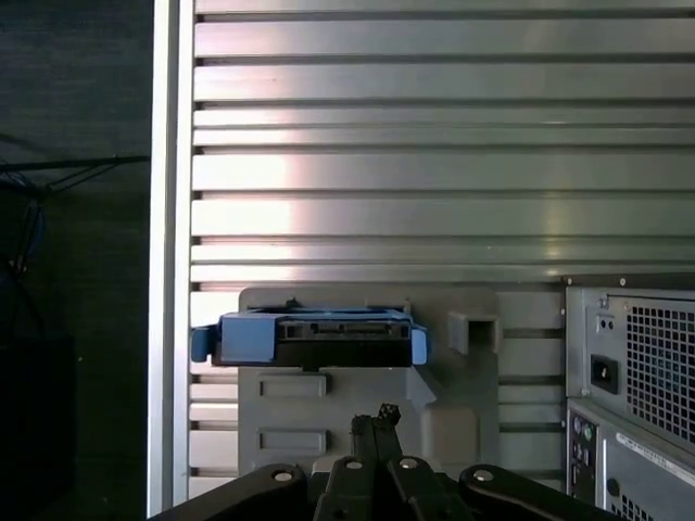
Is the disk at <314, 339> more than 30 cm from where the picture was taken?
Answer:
no
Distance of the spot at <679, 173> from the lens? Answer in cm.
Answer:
about 36.5 cm
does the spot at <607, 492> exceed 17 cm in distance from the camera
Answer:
yes
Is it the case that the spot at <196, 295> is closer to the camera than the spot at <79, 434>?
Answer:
yes
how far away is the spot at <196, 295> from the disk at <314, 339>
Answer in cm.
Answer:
about 19.4 cm
